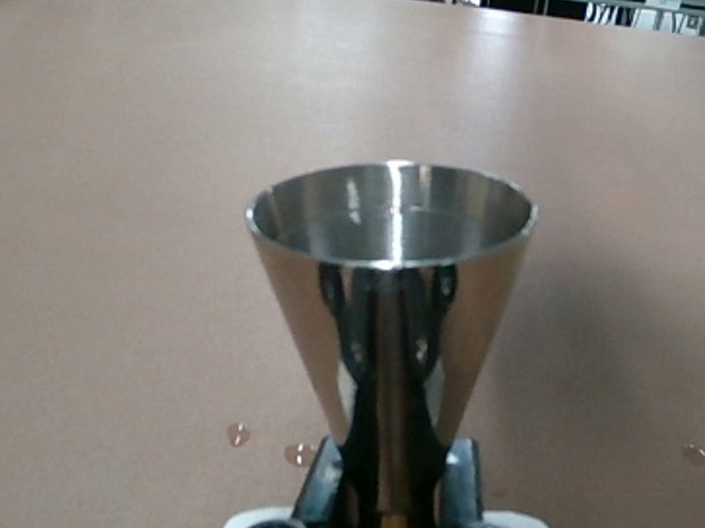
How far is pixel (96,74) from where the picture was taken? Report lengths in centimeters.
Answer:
66.1 centimeters.
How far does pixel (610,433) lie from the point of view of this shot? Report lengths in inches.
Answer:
11.9 inches.
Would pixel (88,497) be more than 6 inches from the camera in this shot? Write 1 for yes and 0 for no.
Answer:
1
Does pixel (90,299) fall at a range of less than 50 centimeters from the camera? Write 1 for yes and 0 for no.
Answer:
1
